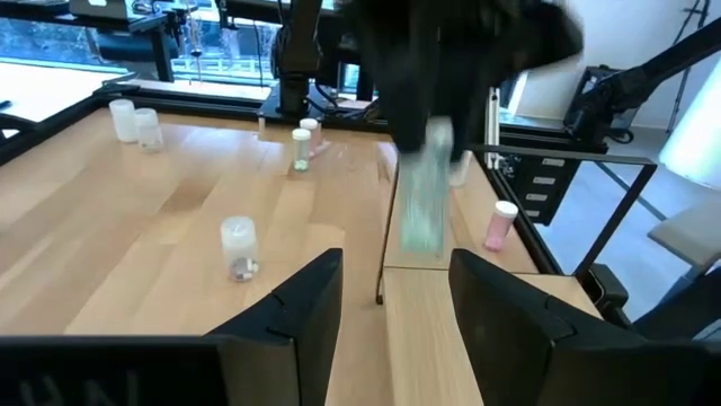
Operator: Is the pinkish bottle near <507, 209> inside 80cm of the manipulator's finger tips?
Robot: yes
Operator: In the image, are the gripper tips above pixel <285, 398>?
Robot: yes
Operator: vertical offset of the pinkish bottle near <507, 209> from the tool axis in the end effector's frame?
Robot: down 9.6cm
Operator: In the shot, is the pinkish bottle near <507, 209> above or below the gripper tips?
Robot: above
